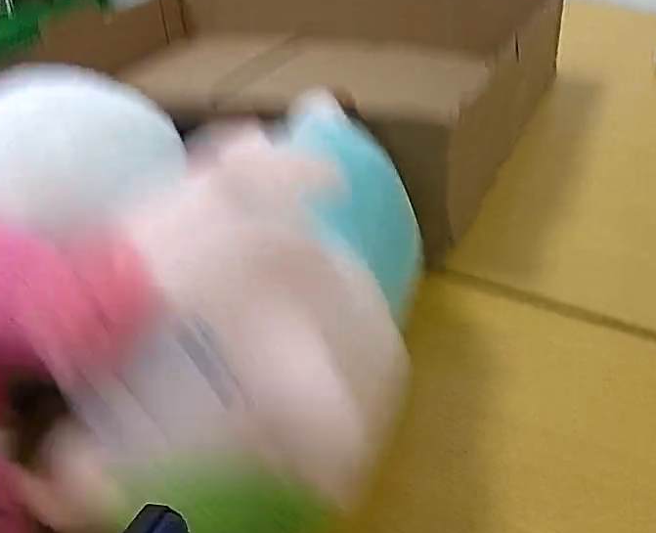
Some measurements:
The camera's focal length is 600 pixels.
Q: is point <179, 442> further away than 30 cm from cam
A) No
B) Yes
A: A
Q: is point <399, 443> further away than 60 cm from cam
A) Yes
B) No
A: B
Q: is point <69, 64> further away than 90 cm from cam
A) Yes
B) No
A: B
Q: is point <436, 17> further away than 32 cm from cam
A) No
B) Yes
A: B
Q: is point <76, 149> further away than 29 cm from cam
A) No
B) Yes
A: A
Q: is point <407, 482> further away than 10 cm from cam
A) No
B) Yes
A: B
